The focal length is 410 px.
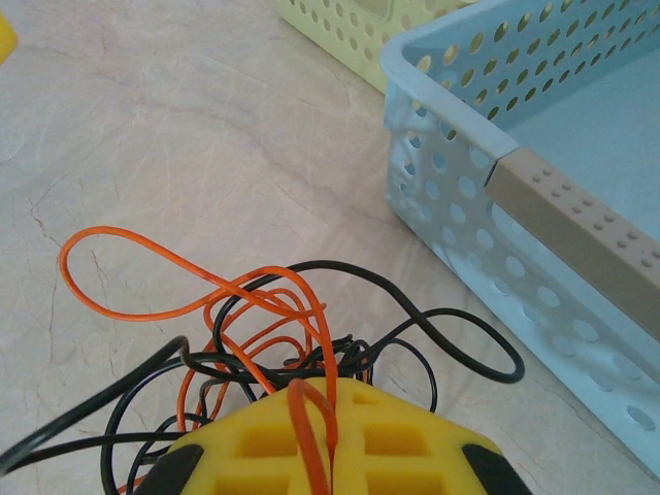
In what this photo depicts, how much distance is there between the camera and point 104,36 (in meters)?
0.309

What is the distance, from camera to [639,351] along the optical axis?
0.114 meters

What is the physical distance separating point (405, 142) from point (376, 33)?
0.107 m

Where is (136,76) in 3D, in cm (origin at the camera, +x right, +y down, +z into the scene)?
(-13.1, -11.9, 27.9)

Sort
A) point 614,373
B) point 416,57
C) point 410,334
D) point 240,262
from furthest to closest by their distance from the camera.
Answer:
point 240,262 → point 410,334 → point 416,57 → point 614,373

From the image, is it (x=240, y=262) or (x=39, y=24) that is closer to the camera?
(x=240, y=262)

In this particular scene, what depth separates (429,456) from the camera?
0.060 m

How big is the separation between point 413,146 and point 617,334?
3.65 inches

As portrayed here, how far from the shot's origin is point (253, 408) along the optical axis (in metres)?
0.075

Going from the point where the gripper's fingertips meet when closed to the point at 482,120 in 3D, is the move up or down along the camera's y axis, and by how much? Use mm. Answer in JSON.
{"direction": "up", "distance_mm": 73}

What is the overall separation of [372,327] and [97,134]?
203 millimetres

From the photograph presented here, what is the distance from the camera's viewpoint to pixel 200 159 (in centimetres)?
23.2

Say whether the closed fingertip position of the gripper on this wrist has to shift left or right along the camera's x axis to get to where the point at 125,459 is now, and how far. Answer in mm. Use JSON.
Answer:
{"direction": "left", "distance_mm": 74}

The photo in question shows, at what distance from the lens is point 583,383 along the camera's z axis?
0.144m

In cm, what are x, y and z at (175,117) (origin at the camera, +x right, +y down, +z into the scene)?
(-9.4, -8.3, 25.4)

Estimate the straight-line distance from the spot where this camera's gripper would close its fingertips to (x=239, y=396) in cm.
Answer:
7.7

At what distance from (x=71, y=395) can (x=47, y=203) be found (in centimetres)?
11.0

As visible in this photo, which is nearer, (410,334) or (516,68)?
(410,334)

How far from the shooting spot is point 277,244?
0.649ft

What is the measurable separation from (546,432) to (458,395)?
33 millimetres

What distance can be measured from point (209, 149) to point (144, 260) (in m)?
0.080

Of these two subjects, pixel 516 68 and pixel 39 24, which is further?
pixel 39 24

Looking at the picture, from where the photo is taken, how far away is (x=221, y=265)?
0.191 meters

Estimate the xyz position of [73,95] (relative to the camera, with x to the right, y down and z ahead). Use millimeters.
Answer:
(-168, -102, 268)

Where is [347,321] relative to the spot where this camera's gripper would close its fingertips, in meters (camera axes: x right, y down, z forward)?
(0.008, -0.004, 0.082)

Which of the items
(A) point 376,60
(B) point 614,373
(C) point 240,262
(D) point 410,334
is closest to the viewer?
(B) point 614,373

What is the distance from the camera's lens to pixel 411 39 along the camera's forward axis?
14.4 centimetres
